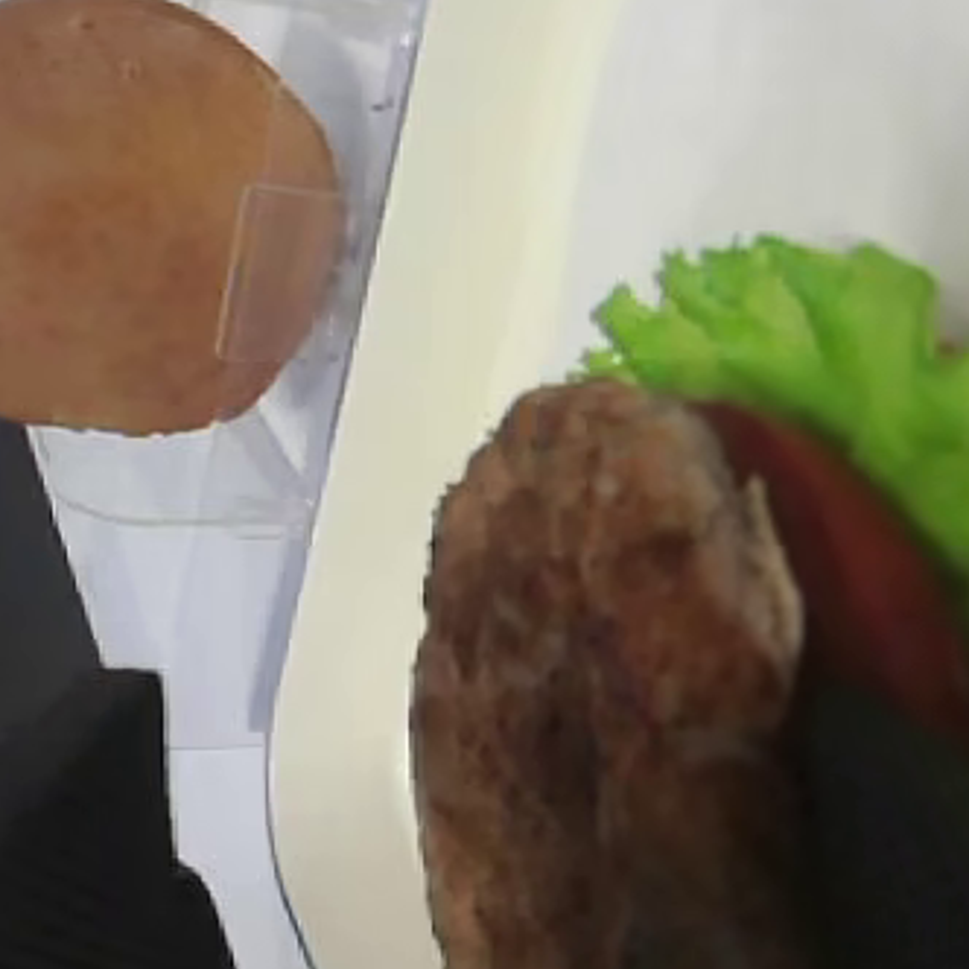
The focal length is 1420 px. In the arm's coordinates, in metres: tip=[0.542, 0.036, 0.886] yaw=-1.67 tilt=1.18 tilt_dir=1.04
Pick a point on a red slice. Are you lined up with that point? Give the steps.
Red slice: pixel (862, 602)
Going straight down, the gripper lands at: (621, 737)
Error right in the image ≈ 0.011 m
Error up in the image ≈ 0.013 m
Image right, in the arm's axes = (cos(yaw), sin(yaw)) = (cos(-1.67), sin(-1.67)) = (-0.099, -0.995)
Image up, in the arm's axes = (-sin(yaw), cos(yaw)) = (0.995, -0.099)
Move = error right × image right + error up × image up = 0.011 × (-0.099, -0.995) + 0.013 × (0.995, -0.099) = (0.012, -0.012) m
Goal = tip + move = (0.542, 0.036) + (0.012, -0.012) = (0.554, 0.024) m
Length of the move = √(0.012² + (-0.012)²) = 0.017 m
Lined up (within 0.02 m)? 0.017 < 0.02, so yes
